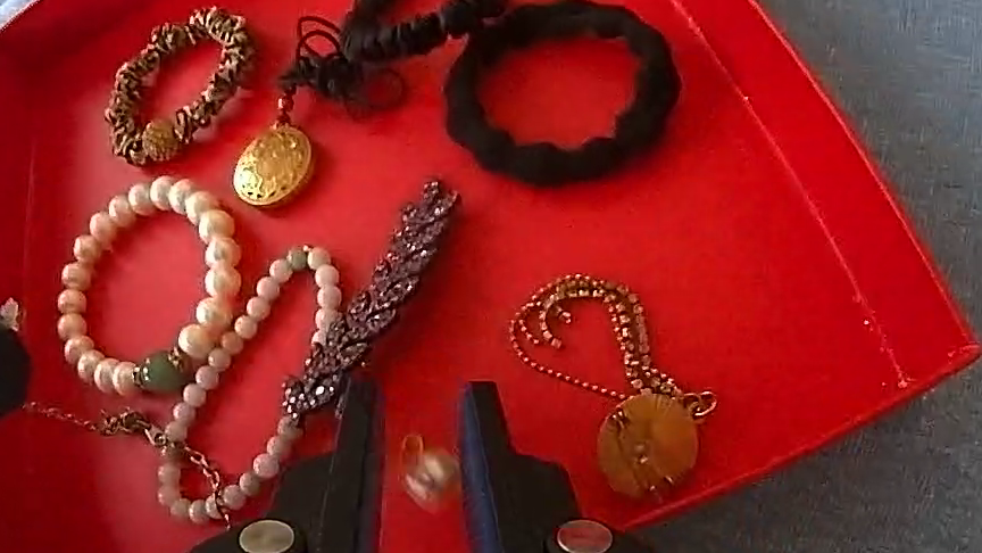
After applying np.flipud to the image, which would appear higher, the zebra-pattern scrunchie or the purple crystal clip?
the purple crystal clip
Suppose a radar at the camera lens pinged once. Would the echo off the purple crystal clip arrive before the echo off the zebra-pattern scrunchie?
yes
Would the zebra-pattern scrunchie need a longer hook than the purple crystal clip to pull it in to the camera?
yes
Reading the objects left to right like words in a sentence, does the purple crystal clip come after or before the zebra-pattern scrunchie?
after
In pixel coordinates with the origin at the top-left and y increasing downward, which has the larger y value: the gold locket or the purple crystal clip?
the purple crystal clip
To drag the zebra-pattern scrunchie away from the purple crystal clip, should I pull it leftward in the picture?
yes
